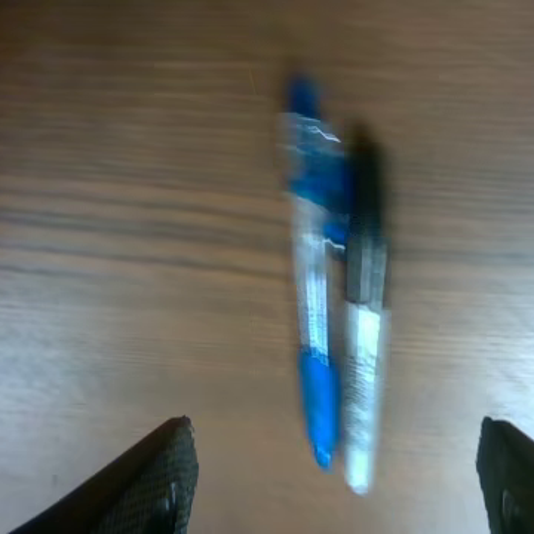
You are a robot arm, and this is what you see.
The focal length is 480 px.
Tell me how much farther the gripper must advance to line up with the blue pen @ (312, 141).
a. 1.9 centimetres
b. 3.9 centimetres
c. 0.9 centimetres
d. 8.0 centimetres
d.

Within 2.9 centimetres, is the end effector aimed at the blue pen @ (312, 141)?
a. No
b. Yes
a.

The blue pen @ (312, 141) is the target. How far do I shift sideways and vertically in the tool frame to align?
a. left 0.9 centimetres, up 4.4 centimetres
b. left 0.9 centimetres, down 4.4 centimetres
a.

